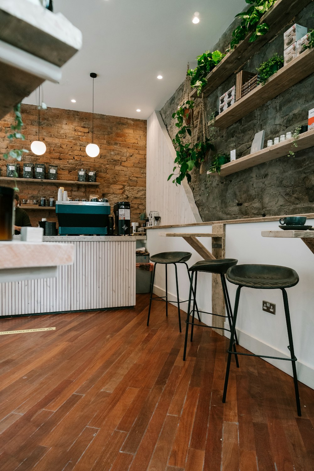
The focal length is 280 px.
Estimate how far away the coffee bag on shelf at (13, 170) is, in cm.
550.0
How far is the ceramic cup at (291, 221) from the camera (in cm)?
153.2
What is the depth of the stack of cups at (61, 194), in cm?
390.3
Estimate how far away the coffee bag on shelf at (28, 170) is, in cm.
568.0
